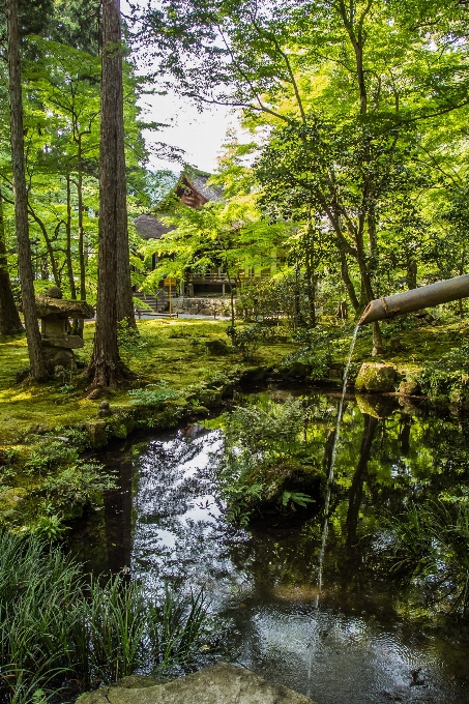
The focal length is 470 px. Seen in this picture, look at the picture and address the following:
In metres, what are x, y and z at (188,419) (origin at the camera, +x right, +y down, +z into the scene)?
(-0.83, 1.23, 8.61)

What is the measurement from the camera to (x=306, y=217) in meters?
9.44

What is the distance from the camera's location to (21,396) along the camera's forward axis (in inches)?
328

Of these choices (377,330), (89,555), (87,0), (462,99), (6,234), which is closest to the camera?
(89,555)

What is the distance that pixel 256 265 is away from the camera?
16688mm

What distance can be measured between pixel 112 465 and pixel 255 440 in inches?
78.5

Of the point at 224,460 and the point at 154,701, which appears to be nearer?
the point at 154,701

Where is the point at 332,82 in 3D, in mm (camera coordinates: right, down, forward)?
(2352, -6449, 11320)

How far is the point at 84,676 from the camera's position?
2.72m

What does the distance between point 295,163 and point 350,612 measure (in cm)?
751

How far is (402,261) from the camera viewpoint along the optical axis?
9961 mm

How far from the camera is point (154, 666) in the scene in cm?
294

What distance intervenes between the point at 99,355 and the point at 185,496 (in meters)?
3.75

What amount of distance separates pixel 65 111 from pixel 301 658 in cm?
1106

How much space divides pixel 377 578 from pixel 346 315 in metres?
14.3

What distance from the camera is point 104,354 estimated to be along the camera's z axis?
8469 mm

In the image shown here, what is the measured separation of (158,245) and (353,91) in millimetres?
7059

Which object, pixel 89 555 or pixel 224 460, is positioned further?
pixel 224 460

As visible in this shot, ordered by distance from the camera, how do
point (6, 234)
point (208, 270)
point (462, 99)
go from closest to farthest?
point (462, 99) < point (6, 234) < point (208, 270)

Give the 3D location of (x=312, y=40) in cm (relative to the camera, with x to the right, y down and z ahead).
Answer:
(160, -640, 974)

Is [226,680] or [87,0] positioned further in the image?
[87,0]

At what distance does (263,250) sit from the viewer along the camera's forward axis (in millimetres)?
15555

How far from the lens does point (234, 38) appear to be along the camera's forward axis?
9789mm
